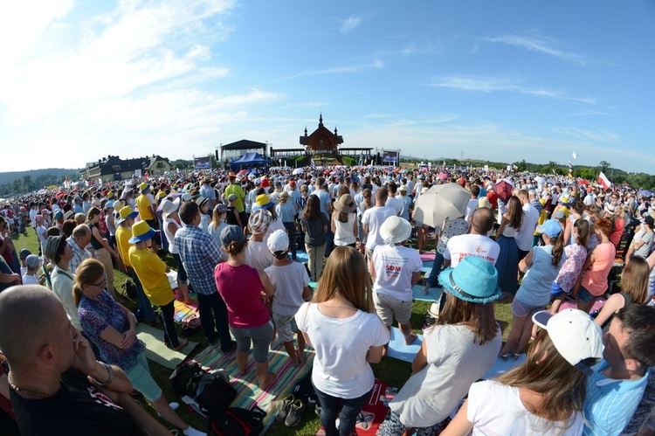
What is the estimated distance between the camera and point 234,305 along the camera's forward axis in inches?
127

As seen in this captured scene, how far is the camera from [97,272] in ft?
8.90

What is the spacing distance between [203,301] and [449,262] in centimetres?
419

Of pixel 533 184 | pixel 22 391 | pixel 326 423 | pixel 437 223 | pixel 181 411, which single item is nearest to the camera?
pixel 22 391

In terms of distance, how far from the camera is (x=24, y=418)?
1.26m

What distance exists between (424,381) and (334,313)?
82 cm

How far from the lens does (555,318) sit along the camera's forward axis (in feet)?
4.86

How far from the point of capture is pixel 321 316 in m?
2.12

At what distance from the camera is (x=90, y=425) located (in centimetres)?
133

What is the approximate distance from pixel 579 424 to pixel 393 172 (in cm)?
2149

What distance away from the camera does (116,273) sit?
25.0 ft

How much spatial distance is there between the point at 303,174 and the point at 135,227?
1575 centimetres

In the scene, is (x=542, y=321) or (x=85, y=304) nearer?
(x=542, y=321)

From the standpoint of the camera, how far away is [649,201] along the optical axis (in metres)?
13.3

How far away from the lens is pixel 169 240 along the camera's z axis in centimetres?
516

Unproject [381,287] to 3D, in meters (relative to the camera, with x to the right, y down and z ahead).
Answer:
(0.70, 0.90, 3.73)

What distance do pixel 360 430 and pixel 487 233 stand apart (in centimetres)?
279

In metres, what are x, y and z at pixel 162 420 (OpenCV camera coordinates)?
(-1.95, 2.39, 3.36)

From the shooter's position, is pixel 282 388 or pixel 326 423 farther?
pixel 282 388

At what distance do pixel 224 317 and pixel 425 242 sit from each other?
21.2ft

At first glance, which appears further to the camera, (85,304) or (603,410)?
(85,304)

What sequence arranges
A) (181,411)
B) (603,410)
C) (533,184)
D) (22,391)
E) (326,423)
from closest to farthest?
(22,391) → (603,410) → (326,423) → (181,411) → (533,184)

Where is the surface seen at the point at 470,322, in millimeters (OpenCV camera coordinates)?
(958, 703, 1909)
